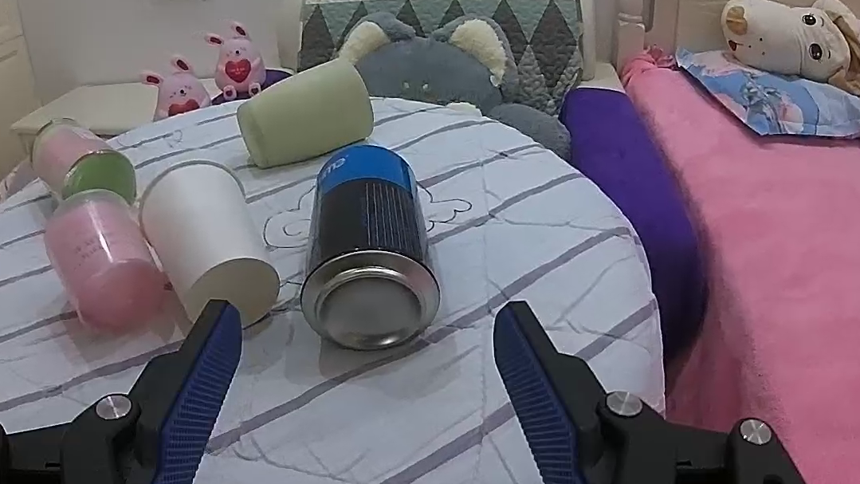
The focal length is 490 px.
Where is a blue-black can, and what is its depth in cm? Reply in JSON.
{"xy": [371, 246], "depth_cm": 21.2}
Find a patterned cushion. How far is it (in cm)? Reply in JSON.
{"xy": [438, 15], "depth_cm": 103.6}
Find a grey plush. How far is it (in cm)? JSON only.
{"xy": [430, 75], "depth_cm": 92.9}
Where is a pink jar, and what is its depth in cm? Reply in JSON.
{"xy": [105, 270], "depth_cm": 22.4}
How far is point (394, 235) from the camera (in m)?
0.22
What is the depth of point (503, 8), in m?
0.99
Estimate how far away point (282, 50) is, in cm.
116.3
